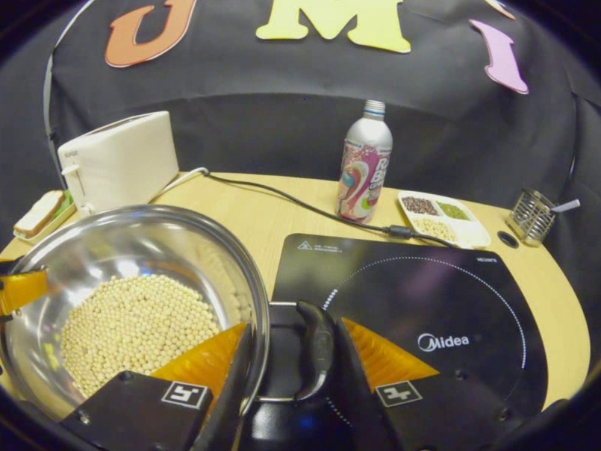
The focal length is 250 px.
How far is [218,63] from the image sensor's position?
416 millimetres

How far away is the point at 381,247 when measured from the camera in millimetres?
242

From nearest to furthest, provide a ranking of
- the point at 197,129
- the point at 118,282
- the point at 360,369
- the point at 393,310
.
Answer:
the point at 360,369 < the point at 393,310 < the point at 118,282 < the point at 197,129

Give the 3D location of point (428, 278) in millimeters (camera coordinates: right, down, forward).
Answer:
(125, 57, 206)

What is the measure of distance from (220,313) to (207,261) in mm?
53

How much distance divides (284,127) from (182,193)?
29.4 centimetres

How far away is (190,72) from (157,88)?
3.87 inches

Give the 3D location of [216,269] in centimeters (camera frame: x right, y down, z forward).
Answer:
(-7.2, 4.3, 19.3)

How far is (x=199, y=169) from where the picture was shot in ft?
1.576

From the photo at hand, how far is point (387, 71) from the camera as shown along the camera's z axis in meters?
0.424

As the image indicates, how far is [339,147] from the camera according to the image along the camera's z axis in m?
0.552

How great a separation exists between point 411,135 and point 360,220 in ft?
1.121

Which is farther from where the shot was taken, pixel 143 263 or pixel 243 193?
pixel 243 193

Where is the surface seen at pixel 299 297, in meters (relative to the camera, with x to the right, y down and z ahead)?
(-0.001, 0.065, 0.183)

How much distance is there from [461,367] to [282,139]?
22.91 inches

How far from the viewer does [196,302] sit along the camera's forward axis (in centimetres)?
19.2

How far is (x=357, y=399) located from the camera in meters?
0.068

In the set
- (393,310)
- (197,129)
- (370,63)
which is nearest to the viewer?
(393,310)

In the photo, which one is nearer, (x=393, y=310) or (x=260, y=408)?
(x=260, y=408)

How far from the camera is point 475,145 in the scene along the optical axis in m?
0.492

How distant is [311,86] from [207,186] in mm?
347

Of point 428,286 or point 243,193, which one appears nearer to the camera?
point 428,286

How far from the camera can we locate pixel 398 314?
0.558ft
